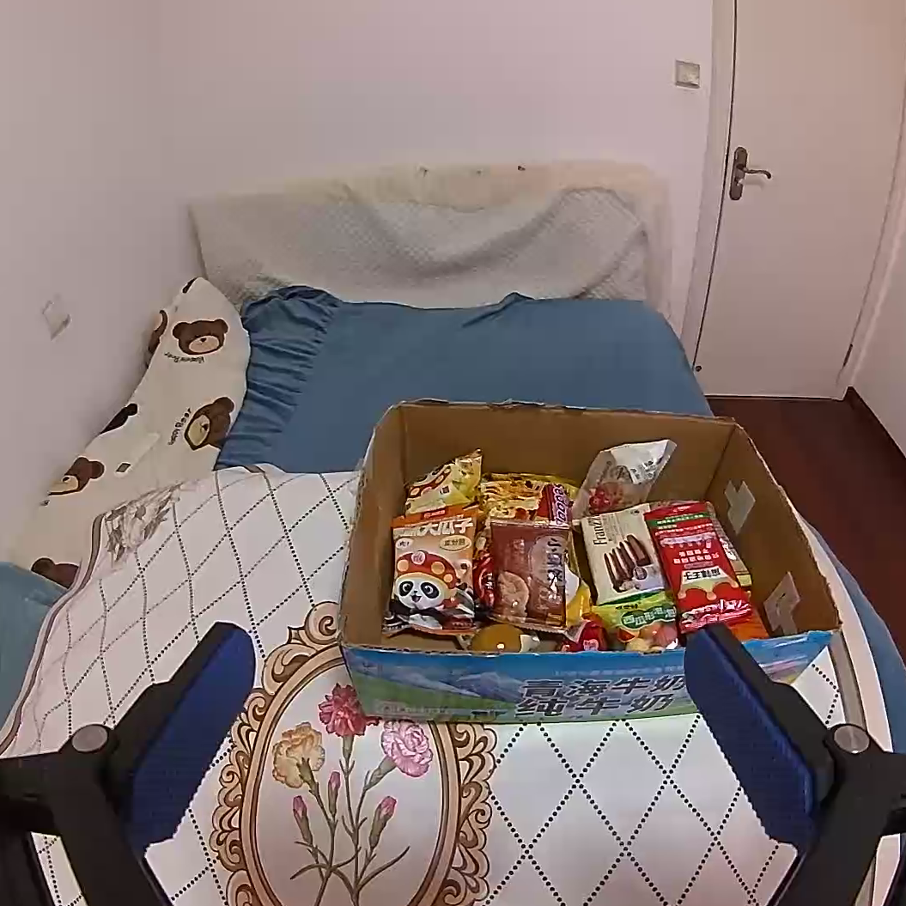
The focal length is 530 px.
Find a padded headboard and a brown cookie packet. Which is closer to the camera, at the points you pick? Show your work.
Padded headboard: at (429, 240), depth ≈ 153.4 cm
Brown cookie packet: at (530, 571), depth ≈ 40.4 cm
Comparison: 40.4 < 153.4
Closer to the camera: brown cookie packet
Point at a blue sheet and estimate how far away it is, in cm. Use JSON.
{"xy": [489, 361], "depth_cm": 137.9}
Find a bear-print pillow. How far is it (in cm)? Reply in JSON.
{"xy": [180, 395], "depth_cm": 119.4}
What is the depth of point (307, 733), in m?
0.359
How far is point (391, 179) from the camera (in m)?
1.433
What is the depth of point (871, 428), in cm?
181.5
